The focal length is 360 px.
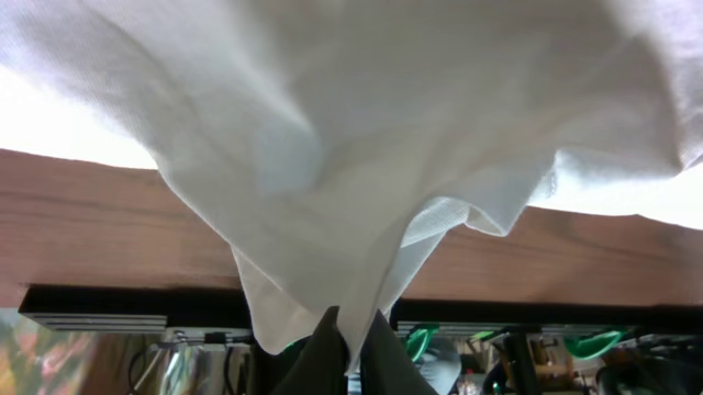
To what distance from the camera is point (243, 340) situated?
1.024 feet

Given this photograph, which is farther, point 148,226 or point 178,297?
point 178,297

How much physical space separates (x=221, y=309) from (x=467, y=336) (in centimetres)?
25.2

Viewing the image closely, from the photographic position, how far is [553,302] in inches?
14.59

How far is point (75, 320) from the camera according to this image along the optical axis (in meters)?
0.29

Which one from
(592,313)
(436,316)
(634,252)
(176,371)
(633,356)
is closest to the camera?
(634,252)

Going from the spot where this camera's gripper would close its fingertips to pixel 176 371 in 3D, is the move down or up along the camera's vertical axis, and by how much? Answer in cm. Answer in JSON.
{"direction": "down", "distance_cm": 11.2}

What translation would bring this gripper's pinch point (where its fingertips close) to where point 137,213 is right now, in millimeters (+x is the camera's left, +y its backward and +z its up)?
(117, -98, 26)

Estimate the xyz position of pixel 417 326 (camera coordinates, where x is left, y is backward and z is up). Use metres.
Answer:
(-0.062, -0.343, -0.123)

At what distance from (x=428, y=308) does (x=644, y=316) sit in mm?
278

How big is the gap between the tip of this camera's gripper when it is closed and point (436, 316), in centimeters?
27.3

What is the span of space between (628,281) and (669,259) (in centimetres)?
4.8

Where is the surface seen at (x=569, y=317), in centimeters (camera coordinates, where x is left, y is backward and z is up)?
(-23.5, -38.6, -13.0)

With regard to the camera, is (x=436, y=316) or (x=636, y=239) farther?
(x=436, y=316)

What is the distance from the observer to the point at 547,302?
37.0 cm

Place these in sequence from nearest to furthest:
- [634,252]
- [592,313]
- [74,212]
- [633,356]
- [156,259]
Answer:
[74,212] → [156,259] → [634,252] → [592,313] → [633,356]

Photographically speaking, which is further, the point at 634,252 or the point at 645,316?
the point at 645,316

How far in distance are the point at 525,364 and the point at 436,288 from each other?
0.18m

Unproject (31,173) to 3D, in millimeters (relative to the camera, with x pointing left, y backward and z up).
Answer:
(148, -162, 11)

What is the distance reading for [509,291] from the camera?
13.13 inches

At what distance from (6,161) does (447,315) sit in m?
0.34

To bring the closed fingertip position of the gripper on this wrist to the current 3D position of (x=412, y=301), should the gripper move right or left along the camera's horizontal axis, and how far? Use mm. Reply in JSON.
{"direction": "right", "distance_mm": 57}

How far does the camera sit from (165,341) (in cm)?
31.7

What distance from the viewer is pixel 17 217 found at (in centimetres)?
19.2

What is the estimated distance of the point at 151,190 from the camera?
0.579 feet

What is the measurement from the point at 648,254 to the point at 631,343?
0.23m

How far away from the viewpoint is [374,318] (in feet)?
0.27
